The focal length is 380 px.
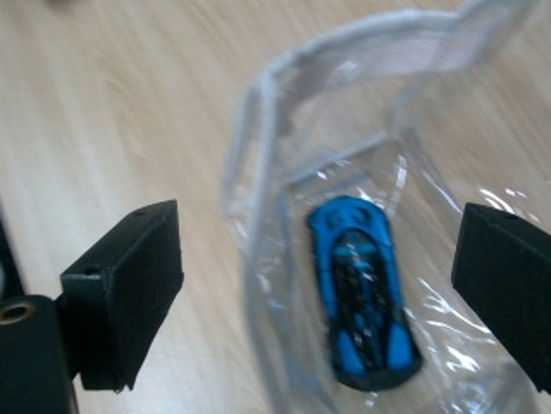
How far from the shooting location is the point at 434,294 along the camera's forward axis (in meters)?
0.319

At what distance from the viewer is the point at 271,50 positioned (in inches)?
15.03

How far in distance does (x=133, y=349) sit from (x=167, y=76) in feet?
1.127

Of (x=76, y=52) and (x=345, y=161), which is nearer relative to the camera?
(x=345, y=161)

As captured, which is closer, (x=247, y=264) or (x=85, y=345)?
(x=85, y=345)

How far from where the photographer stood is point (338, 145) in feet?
1.164

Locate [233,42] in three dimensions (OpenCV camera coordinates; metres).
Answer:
(-0.043, -0.169, 0.384)

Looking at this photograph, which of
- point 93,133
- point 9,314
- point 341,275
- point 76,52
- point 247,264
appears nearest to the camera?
point 9,314

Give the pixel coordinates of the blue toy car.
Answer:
(364, 294)

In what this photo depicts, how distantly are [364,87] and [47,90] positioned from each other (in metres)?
0.310

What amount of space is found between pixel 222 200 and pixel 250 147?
0.188ft

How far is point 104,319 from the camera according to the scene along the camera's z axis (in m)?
0.066

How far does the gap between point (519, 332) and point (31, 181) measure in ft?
1.233

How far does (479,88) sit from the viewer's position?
378 mm

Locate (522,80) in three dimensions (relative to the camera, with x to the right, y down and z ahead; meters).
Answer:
(0.257, -0.132, 0.383)

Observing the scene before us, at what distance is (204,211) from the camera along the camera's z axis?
33.3cm

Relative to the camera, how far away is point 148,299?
0.080 meters

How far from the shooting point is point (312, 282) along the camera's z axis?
1.046 ft
